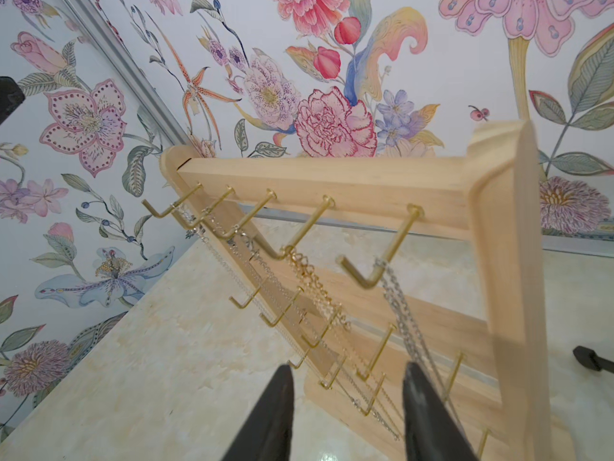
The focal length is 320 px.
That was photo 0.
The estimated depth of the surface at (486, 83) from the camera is 29.3 cm.
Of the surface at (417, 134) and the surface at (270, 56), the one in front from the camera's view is the surface at (417, 134).
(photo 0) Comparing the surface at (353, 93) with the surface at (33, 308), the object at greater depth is the surface at (33, 308).
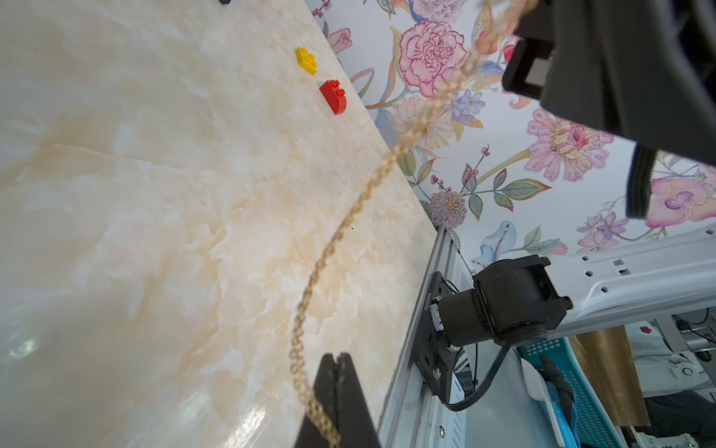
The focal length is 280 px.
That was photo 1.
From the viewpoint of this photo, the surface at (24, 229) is 11.6 cm away.
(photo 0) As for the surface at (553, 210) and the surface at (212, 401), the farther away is the surface at (212, 401).
